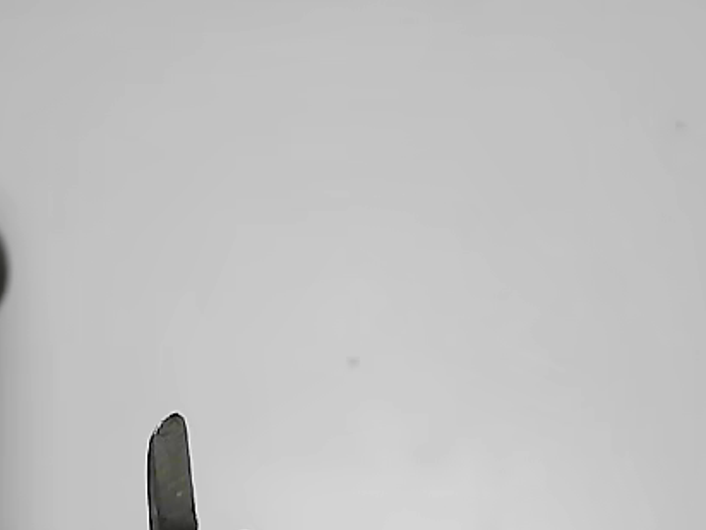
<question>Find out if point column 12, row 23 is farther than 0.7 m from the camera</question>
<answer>No</answer>
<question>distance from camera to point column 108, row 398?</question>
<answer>I'd say 0.307 m.</answer>
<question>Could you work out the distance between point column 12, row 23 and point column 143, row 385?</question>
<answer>roughly 0.147 m</answer>
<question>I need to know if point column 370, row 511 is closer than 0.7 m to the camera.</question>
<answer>Yes</answer>
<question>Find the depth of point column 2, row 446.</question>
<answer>The camera is 0.303 m from point column 2, row 446.</answer>
